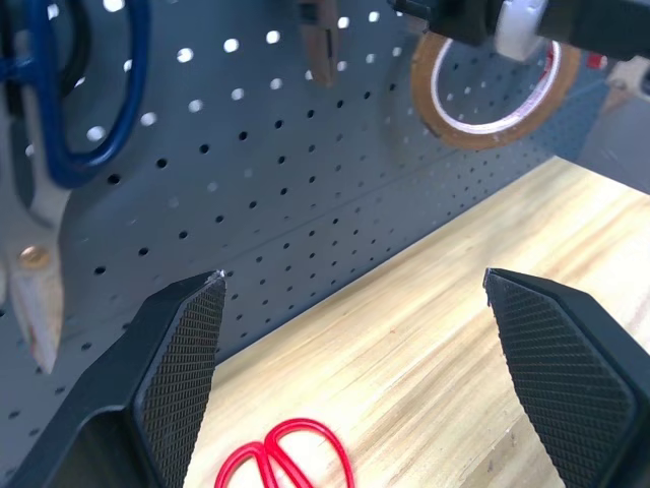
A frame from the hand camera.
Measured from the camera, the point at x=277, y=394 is 29.1 cm away.
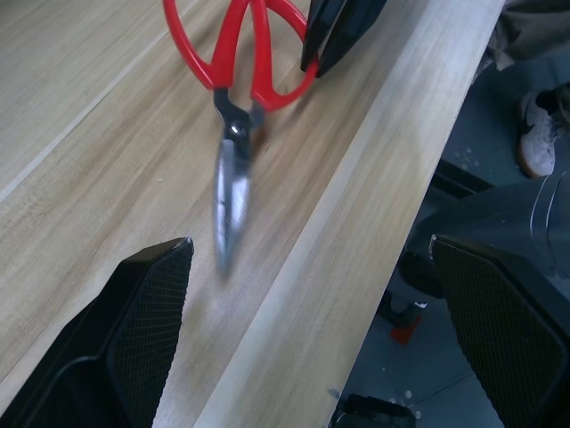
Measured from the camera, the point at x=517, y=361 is 6.6 cm away.
